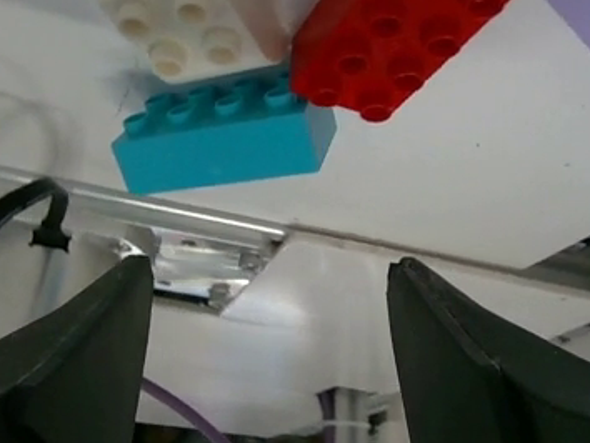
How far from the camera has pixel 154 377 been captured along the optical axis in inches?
23.88

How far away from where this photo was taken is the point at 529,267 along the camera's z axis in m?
0.342

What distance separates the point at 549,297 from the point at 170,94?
0.237m

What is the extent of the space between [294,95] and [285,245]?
5.42 inches

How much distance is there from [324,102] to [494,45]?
0.176ft

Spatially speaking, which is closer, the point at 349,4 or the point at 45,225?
the point at 349,4

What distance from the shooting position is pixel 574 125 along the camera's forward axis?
22.4cm

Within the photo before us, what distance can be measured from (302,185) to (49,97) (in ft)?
0.344

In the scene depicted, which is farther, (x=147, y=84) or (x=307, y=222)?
(x=307, y=222)

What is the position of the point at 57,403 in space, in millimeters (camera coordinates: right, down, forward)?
(-30, 23, 84)

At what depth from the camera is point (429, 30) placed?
153 mm

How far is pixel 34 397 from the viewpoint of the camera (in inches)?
2.98

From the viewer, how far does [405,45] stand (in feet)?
0.522

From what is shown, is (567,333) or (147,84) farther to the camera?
(567,333)

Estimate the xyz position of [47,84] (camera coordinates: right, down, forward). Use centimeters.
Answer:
(-8.3, -4.6, 21.5)

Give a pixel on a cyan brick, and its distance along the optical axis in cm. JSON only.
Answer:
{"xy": [222, 130], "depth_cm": 18.7}

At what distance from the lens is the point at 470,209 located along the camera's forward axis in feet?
0.931

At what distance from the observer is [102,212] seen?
0.286 m
